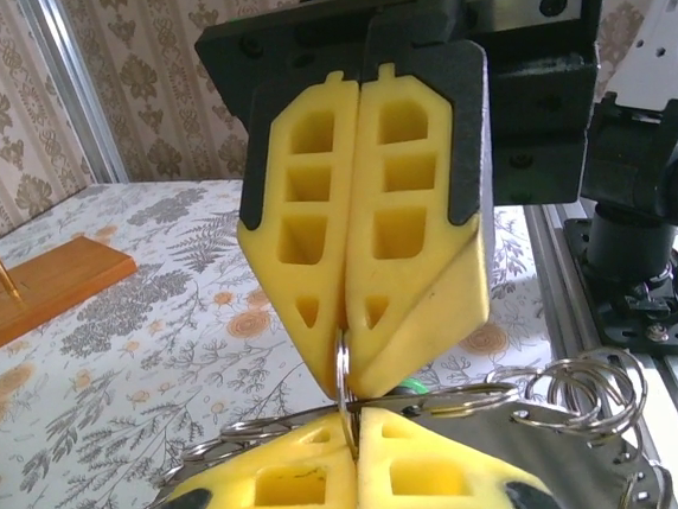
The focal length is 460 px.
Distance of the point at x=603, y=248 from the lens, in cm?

The camera is 37.9 centimeters from the point at x=603, y=248.

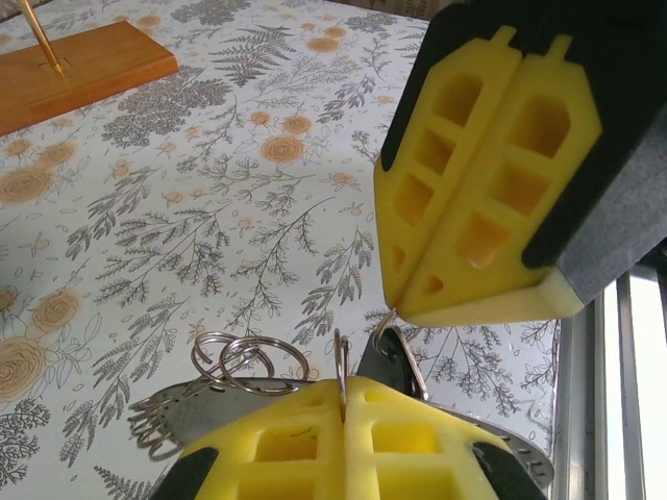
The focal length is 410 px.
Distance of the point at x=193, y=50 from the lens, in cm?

The camera is 49.3 centimeters from the point at x=193, y=50.

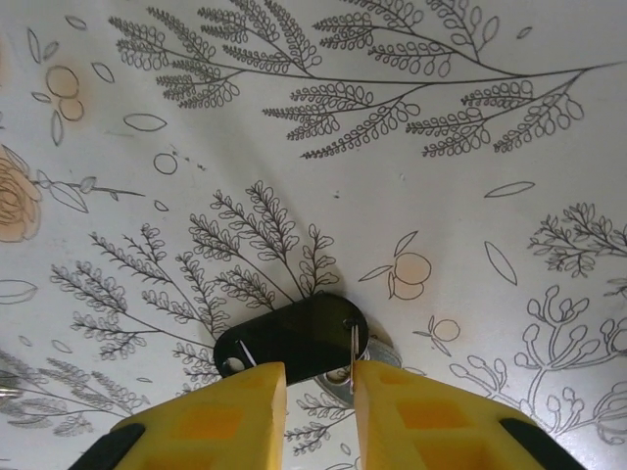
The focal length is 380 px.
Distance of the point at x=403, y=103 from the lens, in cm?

The camera is 8.6 centimeters from the point at x=403, y=103.

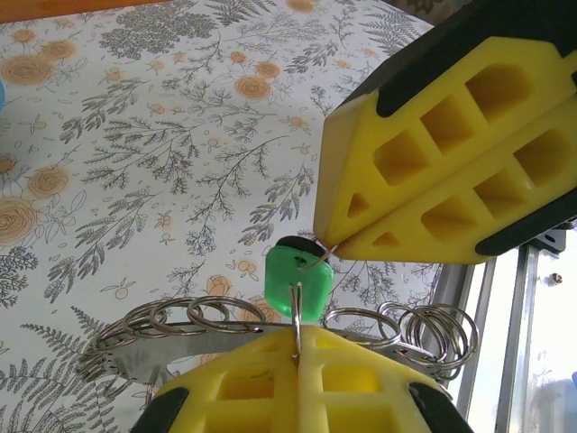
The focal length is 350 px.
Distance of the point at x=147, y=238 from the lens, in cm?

The camera is 26.7 centimeters from the point at x=147, y=238.

